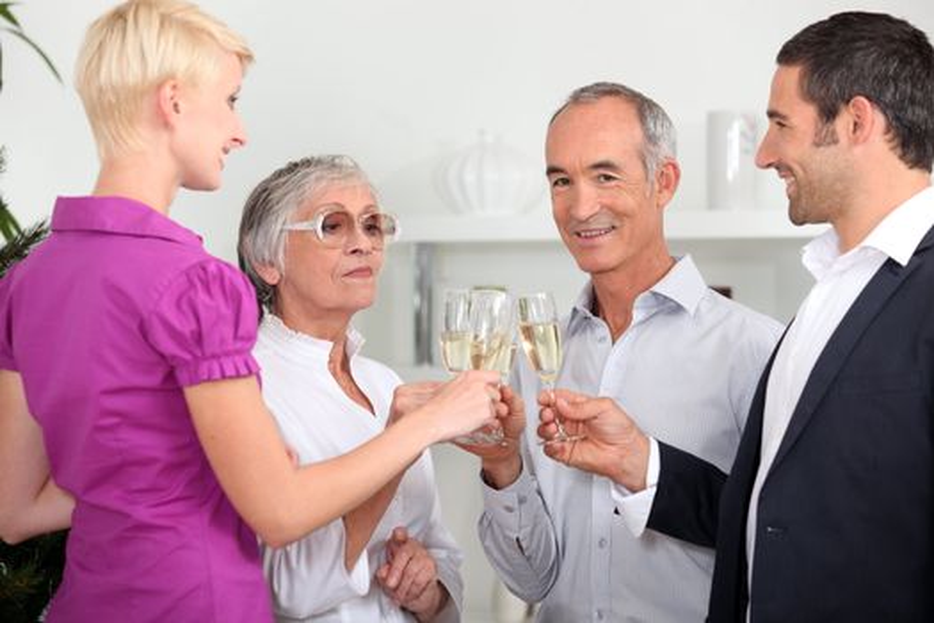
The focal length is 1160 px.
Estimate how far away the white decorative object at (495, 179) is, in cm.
375.8
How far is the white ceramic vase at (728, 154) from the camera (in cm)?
358.6
